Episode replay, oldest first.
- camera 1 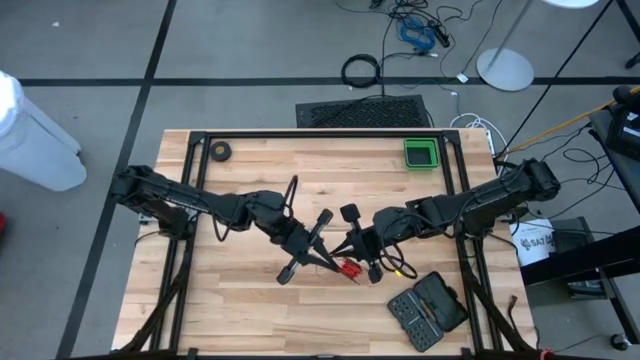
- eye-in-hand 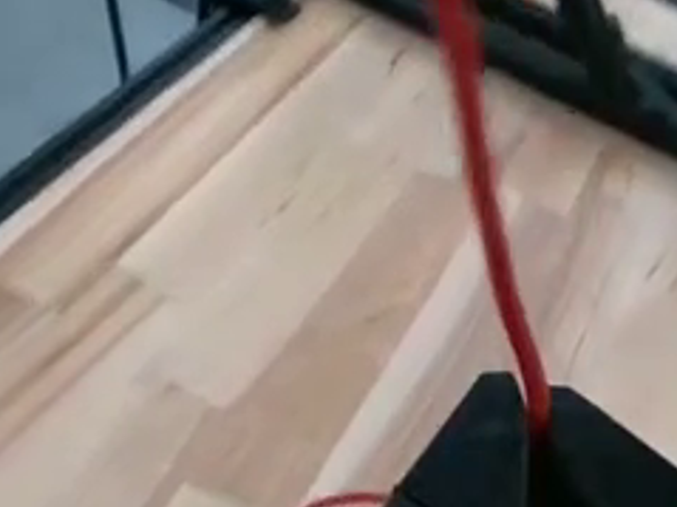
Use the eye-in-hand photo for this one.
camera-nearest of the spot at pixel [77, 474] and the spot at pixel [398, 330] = spot at pixel [77, 474]
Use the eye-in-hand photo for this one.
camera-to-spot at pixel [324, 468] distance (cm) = 38
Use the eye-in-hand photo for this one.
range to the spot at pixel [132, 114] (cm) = 50
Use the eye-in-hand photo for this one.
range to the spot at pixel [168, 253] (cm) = 44
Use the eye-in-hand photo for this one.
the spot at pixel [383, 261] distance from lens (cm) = 46
